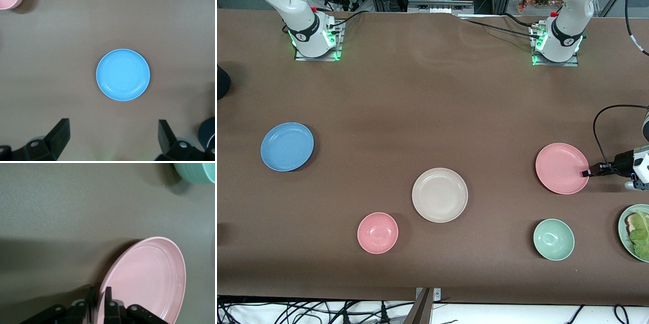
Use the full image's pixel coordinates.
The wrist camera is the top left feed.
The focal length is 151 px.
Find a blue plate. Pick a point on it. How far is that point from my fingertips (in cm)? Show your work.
Where the fingertips would meet: pixel (115, 123), depth ≈ 16.4 cm
Blue plate: pixel (122, 74), depth ≈ 57.3 cm
Forward = object depth − fingertip depth = 57.3 − 16.4 = 40.9 cm
Right of the fingertips ≈ 0.0 cm
Down from the fingertips ≈ -3.5 cm
Distance = √(forward² + right² + down²) = √(40.9² + 0.0² + (-3.5)²) = 41.0 cm
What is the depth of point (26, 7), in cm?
53.7
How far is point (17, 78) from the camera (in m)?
0.591
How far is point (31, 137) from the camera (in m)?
0.645
